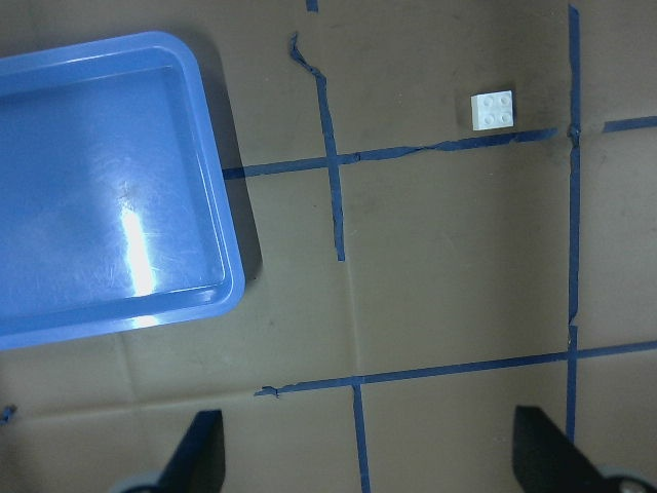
Between the point at [280, 380] and the point at [566, 64], the one that lies farther from the camera is the point at [280, 380].
The estimated depth of the point at [29, 153] from the camera is 456 millimetres.
From the point at [640, 226] to the point at [566, 64] it is 184 millimetres.
The straight-line distance between the point at [280, 380] and the point at [29, 153] is 340 millimetres.
Checking the point at [452, 178] against the point at [382, 459], the farther from the camera turns out to be the point at [382, 459].
The range from the camera to the point at [640, 226] is 486 millimetres.
Relative to the camera, the point at [114, 247] sits at a depth of 480 millimetres.
